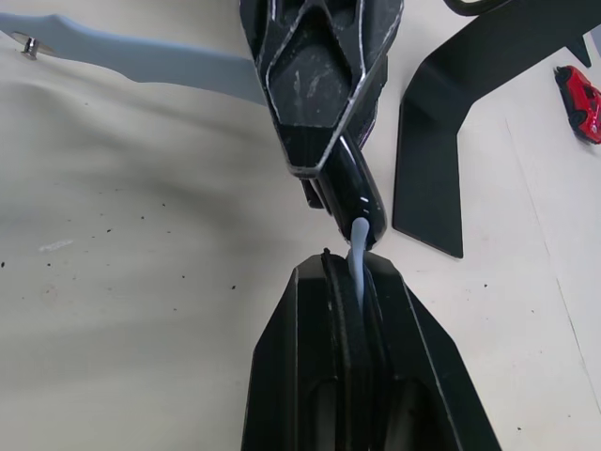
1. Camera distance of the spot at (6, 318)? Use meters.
Roughly 0.101 m from the viewpoint.
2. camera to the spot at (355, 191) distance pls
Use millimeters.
Close to 74 mm.
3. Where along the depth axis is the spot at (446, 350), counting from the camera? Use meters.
Looks like 0.063 m.
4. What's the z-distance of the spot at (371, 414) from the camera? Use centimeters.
The camera is 6.0 cm from the spot at (371, 414).
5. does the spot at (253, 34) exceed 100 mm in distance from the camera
no
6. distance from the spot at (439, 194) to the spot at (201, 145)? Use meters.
Straight line: 0.150 m.
